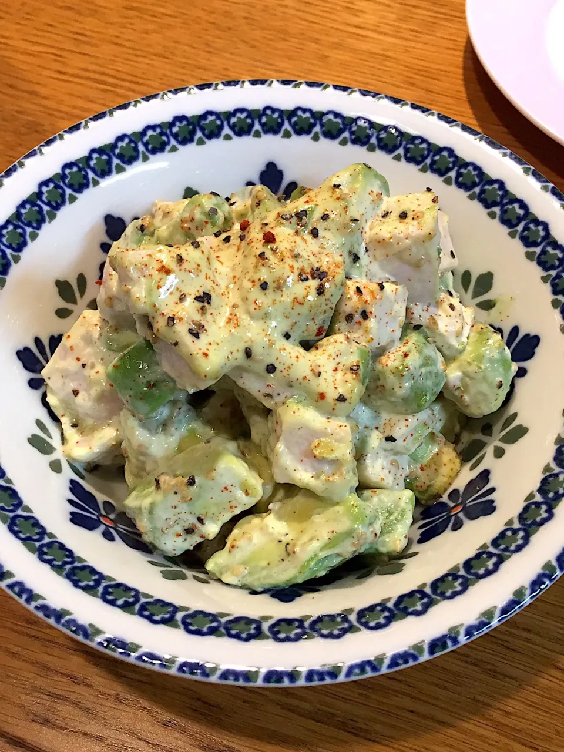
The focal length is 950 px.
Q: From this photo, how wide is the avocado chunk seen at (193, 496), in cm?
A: A grasp on the avocado chunk seen at (193, 496) requires a jaw opening of about 2.1 centimeters.
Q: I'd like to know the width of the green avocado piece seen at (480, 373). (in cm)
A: The span of the green avocado piece seen at (480, 373) from edge to edge is 1.7 centimeters.
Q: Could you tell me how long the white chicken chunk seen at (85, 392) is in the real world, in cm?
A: A ruler laid along the white chicken chunk seen at (85, 392) would read about 3.8 centimeters.
